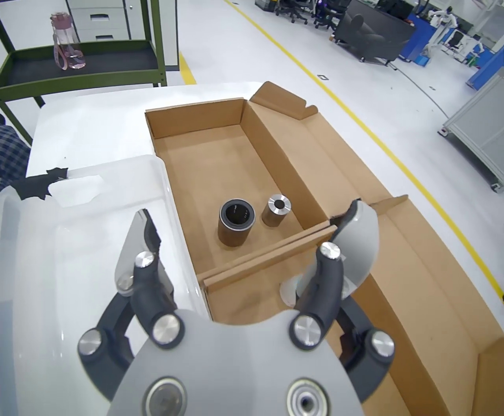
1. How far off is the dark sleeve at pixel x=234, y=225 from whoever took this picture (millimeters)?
257 mm.
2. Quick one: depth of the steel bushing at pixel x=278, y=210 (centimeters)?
30.4 cm.
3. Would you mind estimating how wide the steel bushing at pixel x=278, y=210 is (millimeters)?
37 mm.
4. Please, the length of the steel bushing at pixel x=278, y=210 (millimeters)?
61 mm.
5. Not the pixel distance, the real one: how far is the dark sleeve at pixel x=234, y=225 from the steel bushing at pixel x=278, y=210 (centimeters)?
8.4 cm.
